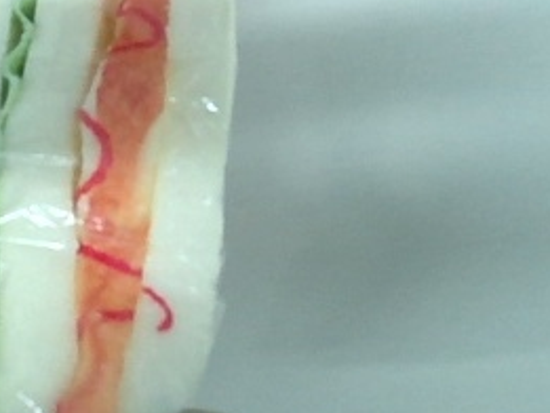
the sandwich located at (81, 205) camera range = 12.1 cm
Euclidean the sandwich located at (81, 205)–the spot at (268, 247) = 15.5 cm
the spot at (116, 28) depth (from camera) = 13.3 cm
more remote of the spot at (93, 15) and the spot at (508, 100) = the spot at (508, 100)
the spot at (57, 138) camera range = 12.4 cm
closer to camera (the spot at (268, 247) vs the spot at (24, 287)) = the spot at (24, 287)
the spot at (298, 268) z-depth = 27.7 cm
